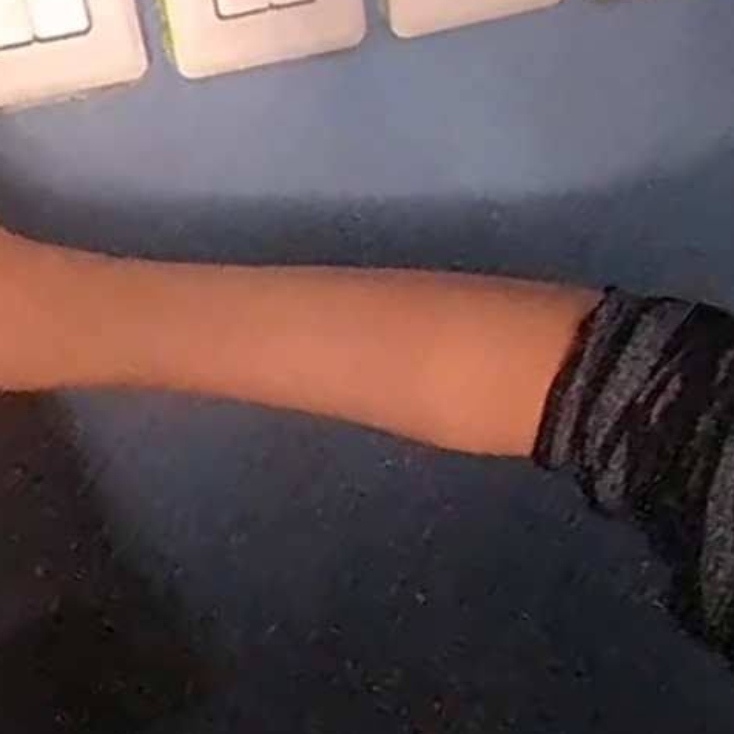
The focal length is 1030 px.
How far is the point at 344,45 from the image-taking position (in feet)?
1.36

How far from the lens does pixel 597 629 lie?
384mm

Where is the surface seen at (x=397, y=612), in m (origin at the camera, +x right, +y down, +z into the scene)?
(0.012, 0.096, 0.416)

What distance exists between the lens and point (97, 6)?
0.38 m

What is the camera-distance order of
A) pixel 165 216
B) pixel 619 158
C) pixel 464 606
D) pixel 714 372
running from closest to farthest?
pixel 714 372
pixel 464 606
pixel 165 216
pixel 619 158

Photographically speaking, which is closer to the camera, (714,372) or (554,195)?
(714,372)

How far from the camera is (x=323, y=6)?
400mm

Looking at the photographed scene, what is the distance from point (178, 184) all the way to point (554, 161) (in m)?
0.22

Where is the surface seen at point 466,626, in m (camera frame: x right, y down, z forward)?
(0.038, 0.099, 0.407)

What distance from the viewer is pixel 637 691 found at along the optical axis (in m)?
0.37

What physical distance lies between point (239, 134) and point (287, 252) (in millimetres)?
81

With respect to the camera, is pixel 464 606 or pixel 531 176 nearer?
pixel 464 606

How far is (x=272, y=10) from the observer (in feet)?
1.29

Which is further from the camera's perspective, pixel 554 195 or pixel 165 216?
pixel 554 195

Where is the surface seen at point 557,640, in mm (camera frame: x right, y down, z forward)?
(70, 100, 392)

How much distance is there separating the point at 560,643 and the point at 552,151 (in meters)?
0.28

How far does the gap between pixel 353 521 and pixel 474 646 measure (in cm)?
6.5

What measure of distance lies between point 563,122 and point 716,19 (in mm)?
91

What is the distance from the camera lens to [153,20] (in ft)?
1.27

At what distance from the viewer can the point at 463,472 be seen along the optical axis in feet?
1.33

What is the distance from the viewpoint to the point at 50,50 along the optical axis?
378mm

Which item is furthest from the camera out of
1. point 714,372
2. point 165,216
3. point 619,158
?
point 619,158

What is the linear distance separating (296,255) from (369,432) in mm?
135
